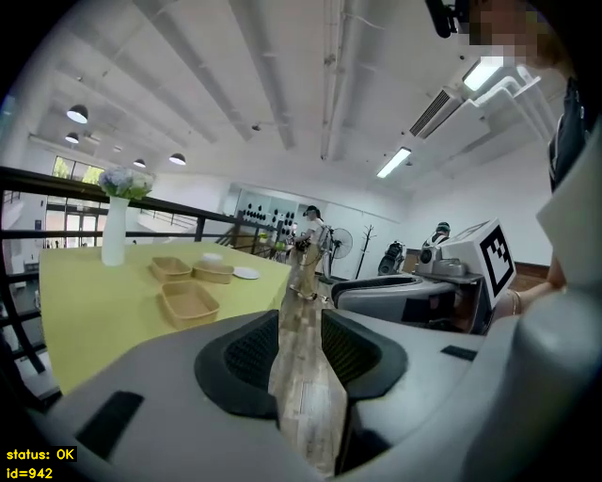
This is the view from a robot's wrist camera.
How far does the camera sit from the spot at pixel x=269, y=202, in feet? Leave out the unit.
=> 19.1
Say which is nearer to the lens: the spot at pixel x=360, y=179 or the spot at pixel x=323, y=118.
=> spot at pixel x=323, y=118
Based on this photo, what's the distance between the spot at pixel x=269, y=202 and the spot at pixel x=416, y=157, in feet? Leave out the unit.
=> 17.1
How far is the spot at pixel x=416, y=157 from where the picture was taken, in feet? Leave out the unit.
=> 7.8
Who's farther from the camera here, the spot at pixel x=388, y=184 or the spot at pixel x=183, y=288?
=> spot at pixel x=388, y=184
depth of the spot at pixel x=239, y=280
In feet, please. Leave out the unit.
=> 2.0
